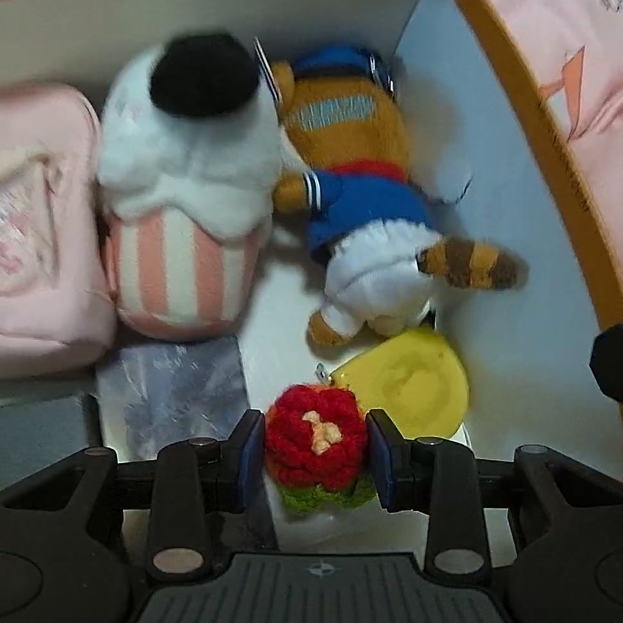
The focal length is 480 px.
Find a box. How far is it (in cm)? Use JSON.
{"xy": [67, 17], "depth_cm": 13.6}
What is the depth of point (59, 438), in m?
0.141
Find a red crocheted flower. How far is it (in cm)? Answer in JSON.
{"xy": [294, 462], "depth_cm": 13.3}
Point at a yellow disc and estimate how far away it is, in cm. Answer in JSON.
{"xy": [412, 376], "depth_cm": 18.9}
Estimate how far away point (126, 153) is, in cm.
13.8
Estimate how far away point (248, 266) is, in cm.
17.0
